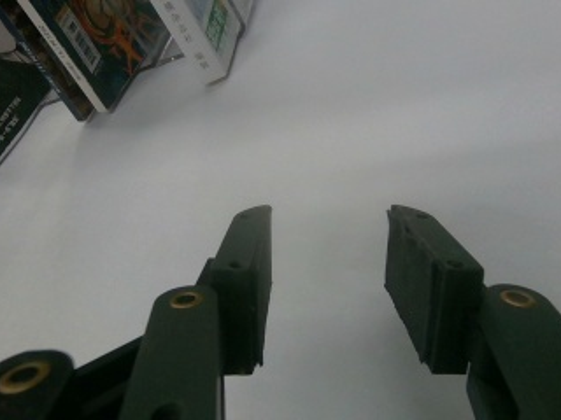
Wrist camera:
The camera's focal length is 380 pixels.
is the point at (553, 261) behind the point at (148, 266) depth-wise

no

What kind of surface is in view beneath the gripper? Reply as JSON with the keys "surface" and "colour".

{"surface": "smooth, flat surface", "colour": "white"}

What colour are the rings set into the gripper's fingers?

Brass or gold

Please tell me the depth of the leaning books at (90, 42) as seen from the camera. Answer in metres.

around 0.261 m

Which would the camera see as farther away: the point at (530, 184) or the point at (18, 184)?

the point at (18, 184)

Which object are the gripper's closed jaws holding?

The jaws aren't closed; they are open with nothing between them.

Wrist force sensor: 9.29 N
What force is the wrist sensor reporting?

The wrist sensor is reporting a force of 9.29 N.

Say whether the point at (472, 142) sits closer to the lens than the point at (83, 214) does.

yes

